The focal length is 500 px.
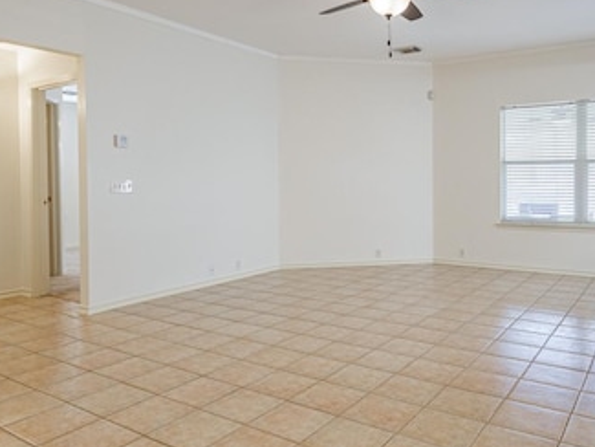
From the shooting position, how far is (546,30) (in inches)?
206

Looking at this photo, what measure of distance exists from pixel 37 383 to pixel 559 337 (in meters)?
3.68

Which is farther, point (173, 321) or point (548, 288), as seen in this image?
point (548, 288)

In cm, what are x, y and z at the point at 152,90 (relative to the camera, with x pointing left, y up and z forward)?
(147, 138, 518)

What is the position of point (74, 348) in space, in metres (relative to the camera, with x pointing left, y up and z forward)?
(1.64, -0.92, 3.92)

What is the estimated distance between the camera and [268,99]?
6591 millimetres

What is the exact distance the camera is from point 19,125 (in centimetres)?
558

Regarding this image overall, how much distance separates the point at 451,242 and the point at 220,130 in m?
3.51

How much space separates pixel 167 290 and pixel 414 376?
10.2 ft

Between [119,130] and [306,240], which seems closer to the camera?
[119,130]

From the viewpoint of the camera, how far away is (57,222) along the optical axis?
6.16m

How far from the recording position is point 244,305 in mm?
5085

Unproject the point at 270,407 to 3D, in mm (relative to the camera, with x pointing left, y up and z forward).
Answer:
(141, -1005, 2858)

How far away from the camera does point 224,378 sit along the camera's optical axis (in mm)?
3277

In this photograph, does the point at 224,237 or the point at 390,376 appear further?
the point at 224,237

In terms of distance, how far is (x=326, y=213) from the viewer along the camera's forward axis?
6.92 metres

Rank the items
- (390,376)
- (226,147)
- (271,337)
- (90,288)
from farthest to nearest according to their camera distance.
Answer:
1. (226,147)
2. (90,288)
3. (271,337)
4. (390,376)

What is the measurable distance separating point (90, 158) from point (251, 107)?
2310mm

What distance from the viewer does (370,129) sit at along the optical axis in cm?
687

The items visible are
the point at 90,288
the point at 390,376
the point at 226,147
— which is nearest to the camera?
the point at 390,376

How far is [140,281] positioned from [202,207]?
1.09 m

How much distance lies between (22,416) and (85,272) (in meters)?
2.10

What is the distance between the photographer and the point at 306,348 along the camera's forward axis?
3782 millimetres
